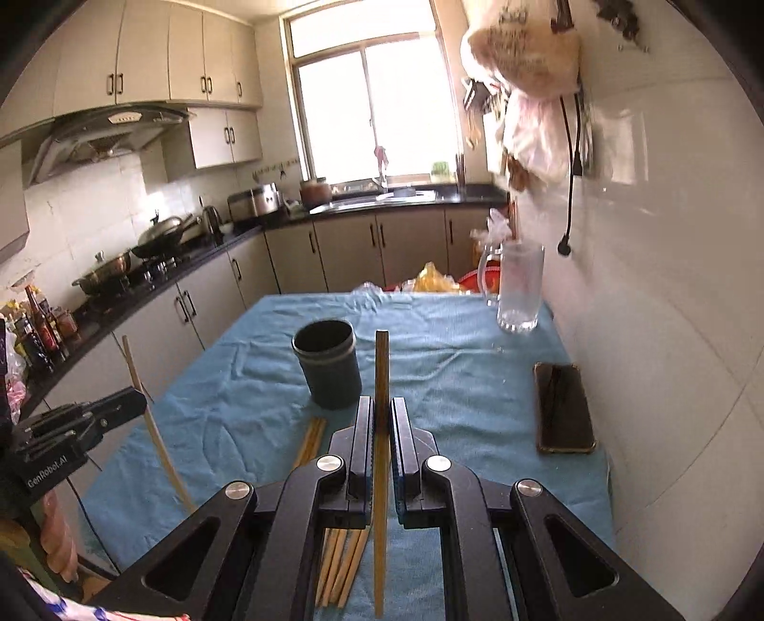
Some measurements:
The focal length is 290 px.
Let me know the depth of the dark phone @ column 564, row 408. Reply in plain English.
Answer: It's 31.9cm away.
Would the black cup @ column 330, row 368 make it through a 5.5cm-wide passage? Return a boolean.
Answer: False
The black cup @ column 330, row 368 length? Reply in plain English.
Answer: Around 12.6cm long.
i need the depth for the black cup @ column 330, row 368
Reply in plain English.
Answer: 35.8cm from the camera.
